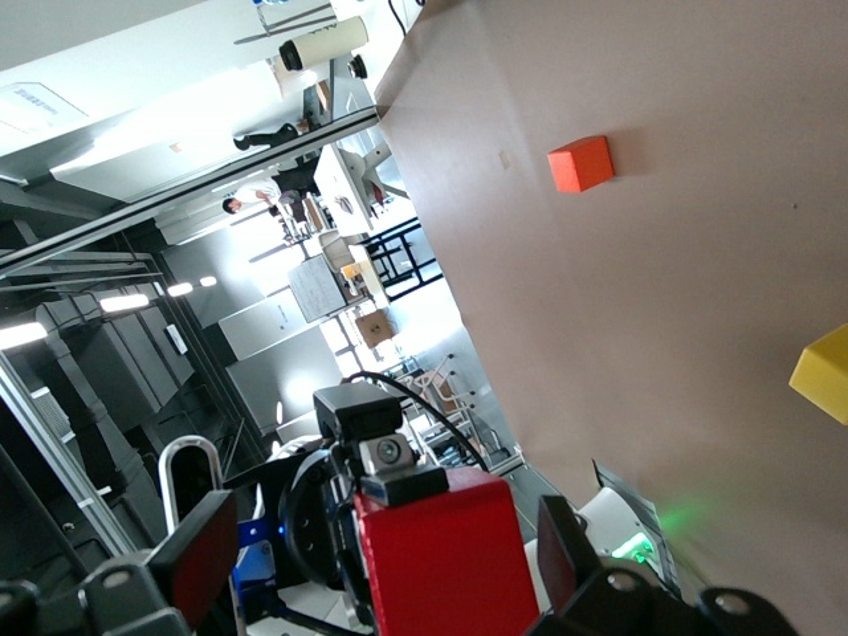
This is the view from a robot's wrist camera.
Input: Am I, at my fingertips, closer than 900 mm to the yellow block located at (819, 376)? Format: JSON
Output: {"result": true}
